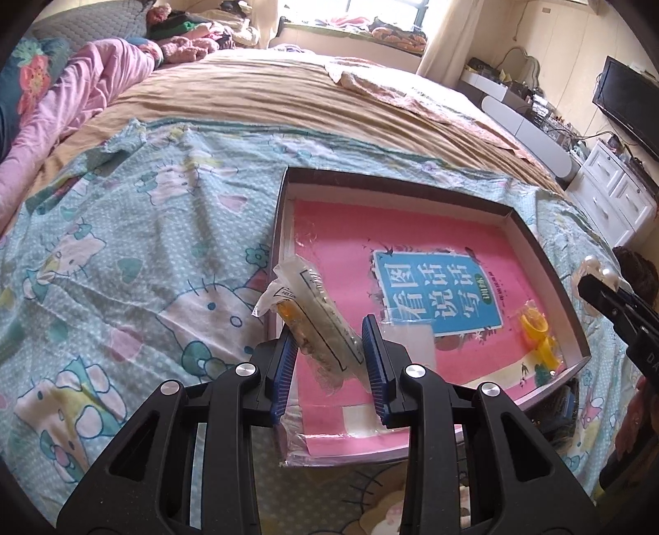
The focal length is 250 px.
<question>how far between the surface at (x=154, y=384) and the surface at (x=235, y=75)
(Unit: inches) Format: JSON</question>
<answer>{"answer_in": 32.5}</answer>
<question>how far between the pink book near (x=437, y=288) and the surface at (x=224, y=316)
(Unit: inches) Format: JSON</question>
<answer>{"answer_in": 6.7}</answer>
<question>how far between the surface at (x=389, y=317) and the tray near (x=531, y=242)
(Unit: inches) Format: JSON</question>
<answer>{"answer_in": 9.2}</answer>
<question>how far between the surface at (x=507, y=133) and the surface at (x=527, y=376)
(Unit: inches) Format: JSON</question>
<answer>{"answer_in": 45.1}</answer>
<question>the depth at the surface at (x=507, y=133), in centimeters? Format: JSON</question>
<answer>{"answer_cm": 82.8}</answer>
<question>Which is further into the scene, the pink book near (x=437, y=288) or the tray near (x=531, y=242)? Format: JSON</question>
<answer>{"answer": "tray"}</answer>
